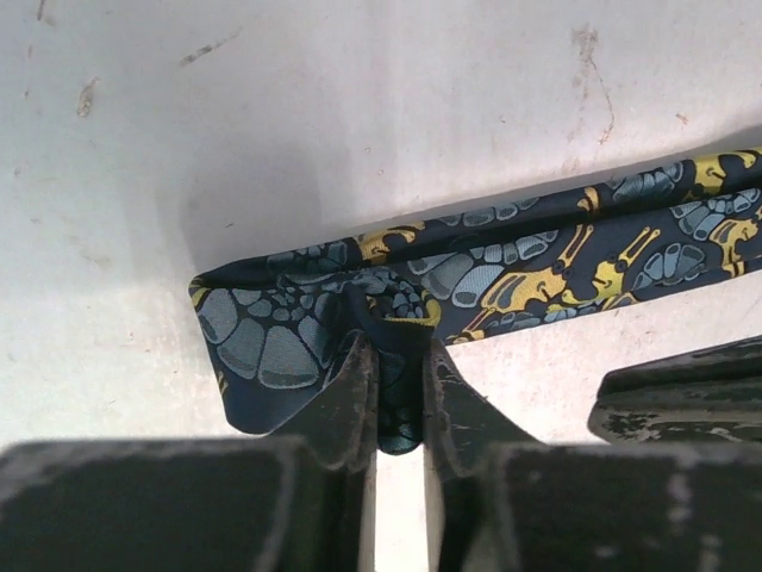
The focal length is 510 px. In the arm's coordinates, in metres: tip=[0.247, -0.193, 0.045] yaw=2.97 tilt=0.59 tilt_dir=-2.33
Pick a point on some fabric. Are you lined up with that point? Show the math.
Fabric: at (475, 274)
Going straight down, the gripper lands at: (369, 296)
Gap right in the picture ≈ 0.034 m
Gap up in the picture ≈ 0.009 m
Picture right, in the arm's axes = (cos(yaw), sin(yaw)) = (cos(2.97), sin(2.97)) = (-0.985, 0.171)
Picture up, in the arm's axes = (-sin(yaw), cos(yaw)) = (-0.171, -0.985)
Move = gap right · picture right + gap up · picture up = 0.034 · (-0.985, 0.171) + 0.009 · (-0.171, -0.985) = (-0.035, -0.003) m
Target = tip + move = (0.247, -0.193) + (-0.035, -0.003) = (0.212, -0.196) m
Length of the move = √((-0.035)² + (-0.003)²) = 0.035 m
Lined up (within 0.02 m)? 0.035 ≥ 0.02, so no
